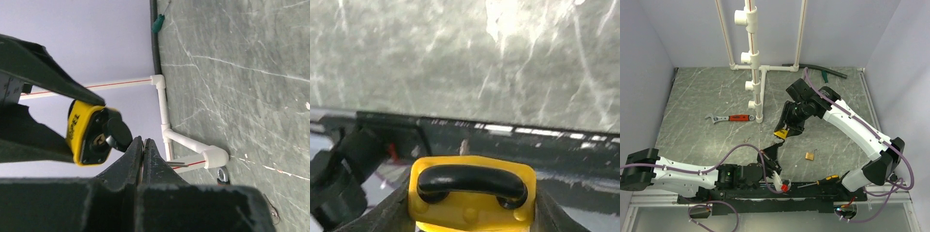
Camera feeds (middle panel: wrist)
I need to know which is nearer the camera, the surface at (311, 119) or the padlock located at (471, 210). Reply in plain English.
It's the padlock located at (471, 210).
Which one is more in the foreground, the surface at (324, 200) or the surface at (606, 75)? Reply in plain English.
The surface at (606, 75) is closer.
Of the two, the surface at (521, 169) and the surface at (514, 13), which is closest to the camera? Reply in plain English.
That's the surface at (521, 169).
How far off is the surface at (478, 48) from whoever took this picture? Reply in plain English.
38.2 cm, roughly.
Depth estimate for the surface at (511, 141), please. Reply in plain English.
Roughly 43.9 cm from the viewpoint.
If you stretched a string from the surface at (324, 200) straight to the padlock located at (471, 210), how long would it be? Reply in plain English.
Around 37.1 cm.
What distance separates the surface at (511, 141) from the surface at (606, 75)? Reply in plain English.
14.6 cm or so.
